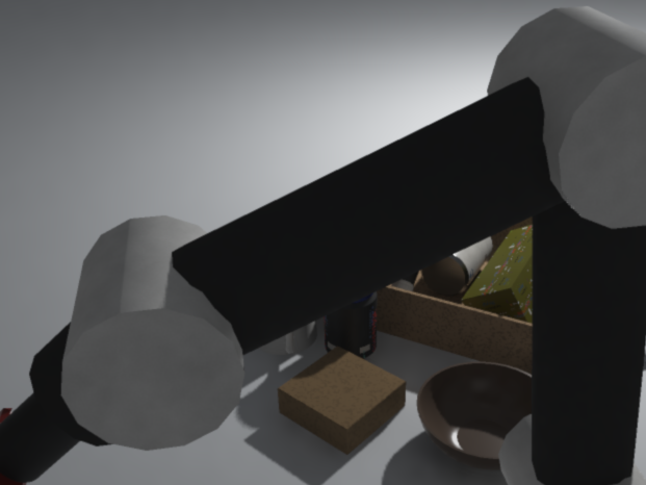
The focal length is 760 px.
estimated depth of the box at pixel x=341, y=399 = 33.8 inches
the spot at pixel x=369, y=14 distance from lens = 104.5 inches
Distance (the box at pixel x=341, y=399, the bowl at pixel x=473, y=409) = 6.2 inches
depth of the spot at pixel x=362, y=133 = 66.0 inches
